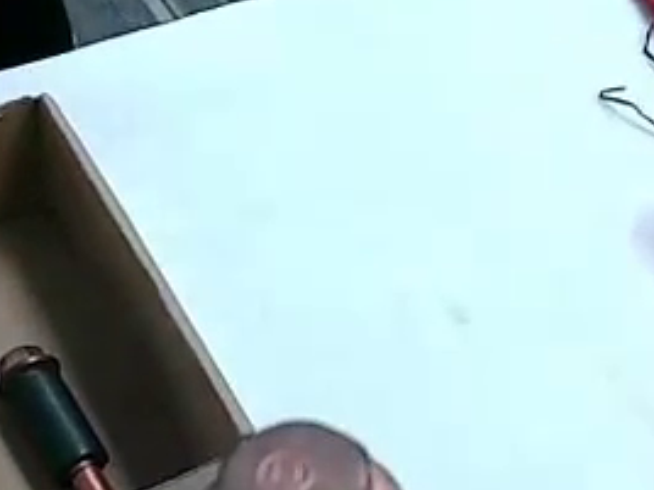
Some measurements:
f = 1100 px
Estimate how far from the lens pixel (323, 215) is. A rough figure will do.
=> 0.42 m
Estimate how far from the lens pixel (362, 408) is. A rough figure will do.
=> 0.37 m
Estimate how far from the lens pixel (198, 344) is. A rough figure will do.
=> 0.32 m
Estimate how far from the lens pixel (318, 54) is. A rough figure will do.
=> 0.48 m
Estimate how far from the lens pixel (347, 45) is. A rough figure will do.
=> 0.48 m
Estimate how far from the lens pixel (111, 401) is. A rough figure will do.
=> 0.36 m
